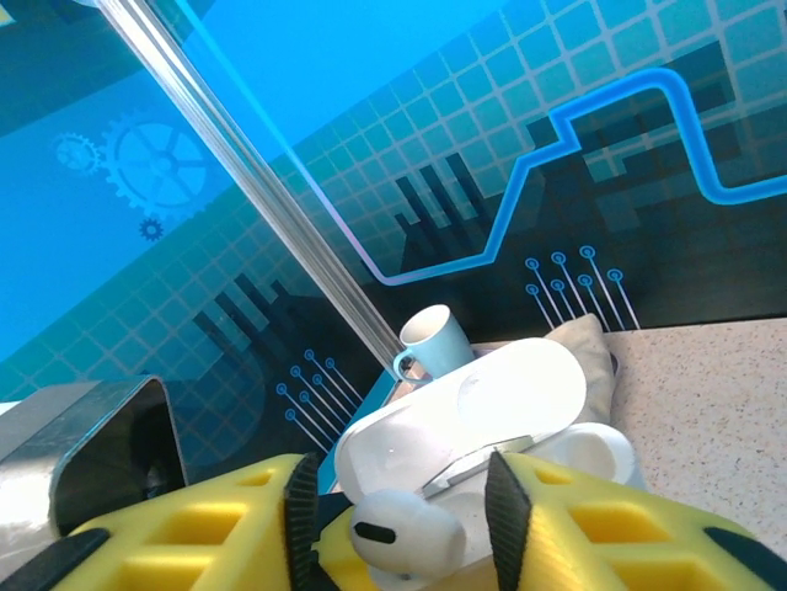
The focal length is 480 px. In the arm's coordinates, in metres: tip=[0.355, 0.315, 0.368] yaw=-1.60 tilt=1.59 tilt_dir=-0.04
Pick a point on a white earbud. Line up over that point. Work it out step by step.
White earbud: at (406, 534)
Going straight down, the gripper lands at: (417, 496)
Error right in the image ≈ -0.004 m
Error up in the image ≈ -0.007 m
Image right, in the arm's axes = (cos(yaw), sin(yaw)) = (cos(-1.60), sin(-1.60)) = (-0.029, -1.000)
Image up, in the arm's axes = (-sin(yaw), cos(yaw)) = (1.000, -0.029)
Move = error right * image right + error up * image up = -0.004 * (-0.029, -1.000) + (-0.007) * (1.000, -0.029) = (-0.007, 0.004) m
Goal = tip + move = (0.355, 0.315) + (-0.007, 0.004) = (0.348, 0.319) m
Length of the move = sqrt((-0.007)^2 + 0.004^2) = 0.008 m
Lined up already (within 0.02 m)? 0.008 < 0.02, so yes
